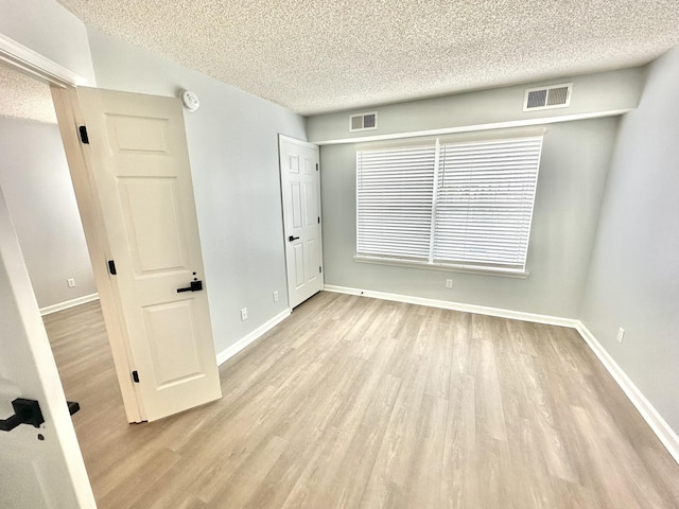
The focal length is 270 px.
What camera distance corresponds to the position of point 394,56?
1.99 metres

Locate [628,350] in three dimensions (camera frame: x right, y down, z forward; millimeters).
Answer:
(2284, 759, 2096)

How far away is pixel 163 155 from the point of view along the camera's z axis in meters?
1.66

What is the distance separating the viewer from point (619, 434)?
171 centimetres

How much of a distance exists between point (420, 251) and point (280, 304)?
1.99m

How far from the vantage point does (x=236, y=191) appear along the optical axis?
8.34 feet

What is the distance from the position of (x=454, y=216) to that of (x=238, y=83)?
2760mm

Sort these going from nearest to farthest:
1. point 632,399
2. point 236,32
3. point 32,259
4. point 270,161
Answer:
point 236,32 → point 632,399 → point 270,161 → point 32,259

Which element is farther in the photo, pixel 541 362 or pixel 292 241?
pixel 292 241

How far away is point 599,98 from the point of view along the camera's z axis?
235cm

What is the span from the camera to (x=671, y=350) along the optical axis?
5.50ft

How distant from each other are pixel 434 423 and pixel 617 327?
6.07 ft

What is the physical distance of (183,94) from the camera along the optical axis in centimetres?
202

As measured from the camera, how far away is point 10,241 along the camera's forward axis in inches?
23.7

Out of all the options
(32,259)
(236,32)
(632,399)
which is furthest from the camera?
(32,259)

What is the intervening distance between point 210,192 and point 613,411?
3.50 metres

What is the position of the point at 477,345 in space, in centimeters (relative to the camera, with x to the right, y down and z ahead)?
(143, 94, 273)

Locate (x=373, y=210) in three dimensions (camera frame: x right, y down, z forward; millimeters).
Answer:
(492, -628, 3781)

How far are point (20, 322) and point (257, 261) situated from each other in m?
2.27

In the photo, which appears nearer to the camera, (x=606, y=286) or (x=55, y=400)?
(x=55, y=400)

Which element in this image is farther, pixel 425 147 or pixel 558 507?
pixel 425 147

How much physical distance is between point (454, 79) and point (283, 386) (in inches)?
122

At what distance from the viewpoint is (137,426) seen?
1831 mm
